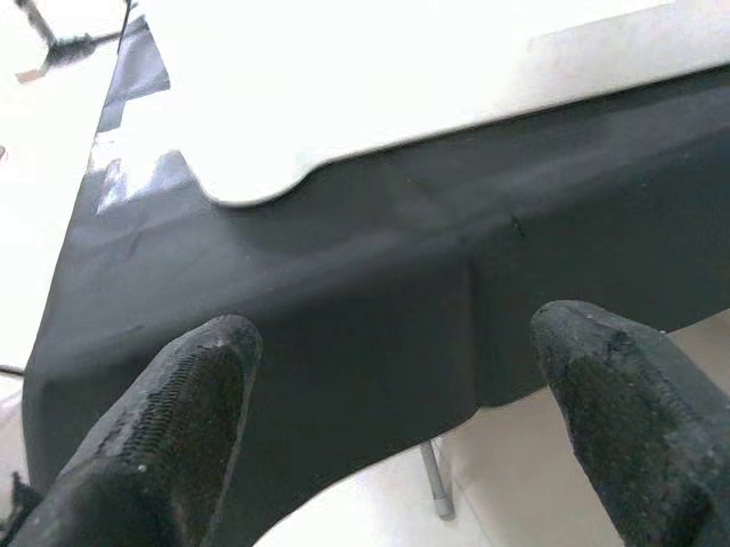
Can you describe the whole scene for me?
A black covering hangs over the edge of what looks like a table, and a large, flat white object with a rounded corner lies on it. Two dark, rough-textured gripper fingers reach in from the bottom corners. Below the covering there is a pale floor and a thin grey pole with a light tip.

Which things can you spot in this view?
Two dark gripper fingers, a black covering, a flat white object, a thin grey pole and a pale floor.

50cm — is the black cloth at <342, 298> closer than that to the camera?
Yes.

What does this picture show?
It shows two dark, worn gripper fingers in front of a surface draped with a black covering, with a flat white object lying on top.

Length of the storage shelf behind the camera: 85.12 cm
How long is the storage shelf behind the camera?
85.12 cm

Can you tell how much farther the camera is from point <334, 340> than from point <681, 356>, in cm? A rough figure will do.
13cm.

